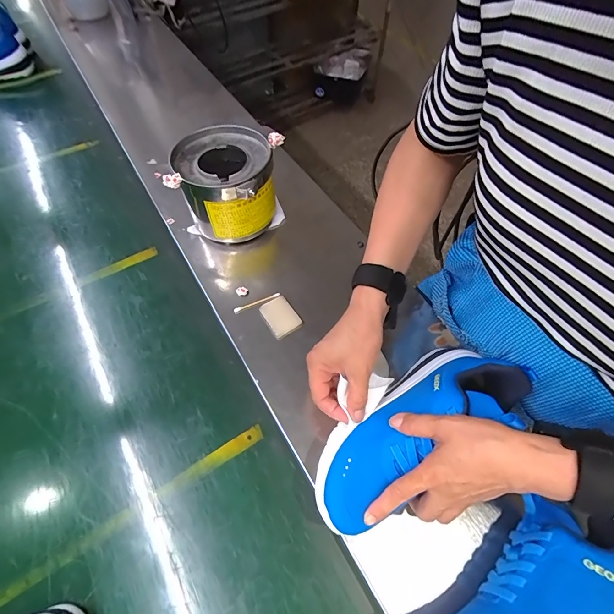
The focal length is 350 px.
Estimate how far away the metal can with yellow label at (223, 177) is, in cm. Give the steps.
Edge pixels: (222, 124), (223, 243)
True size across the line of sight ≈ 18.7 cm
Apparent size = sqrt((223 - 222)^2 + (243 - 124)^2) = 119 px
Depth = focal length * true size / apparent size = 350 * 18.7 / 119 = 55.0 cm
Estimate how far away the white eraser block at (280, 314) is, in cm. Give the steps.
Edge pixels: (270, 300), (291, 332)
True size across the line of sight ≈ 5.4 cm
Apparent size = sqrt((291 - 270)^2 + (332 - 300)^2) = 38 px
Depth = focal length * true size / apparent size = 350 * 5.4 / 38 = 49.7 cm
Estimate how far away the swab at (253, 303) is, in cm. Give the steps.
Edge pixels: (233, 312), (280, 294)
True size across the line of sight ≈ 7.0 cm
Apparent size = sqrt((280 - 233)^2 + (312 - 294)^2) = 50 px
Depth = focal length * true size / apparent size = 350 * 7.0 / 50 = 49.0 cm
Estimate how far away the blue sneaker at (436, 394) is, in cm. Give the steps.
Edge pixels: (316, 501), (522, 367)
True size across the line of sight ≈ 24.1 cm
Apparent size = sqrt((522 - 316)^2 + (501 - 367)^2) = 246 px
Depth = focal length * true size / apparent size = 350 * 24.1 / 246 = 34.3 cm
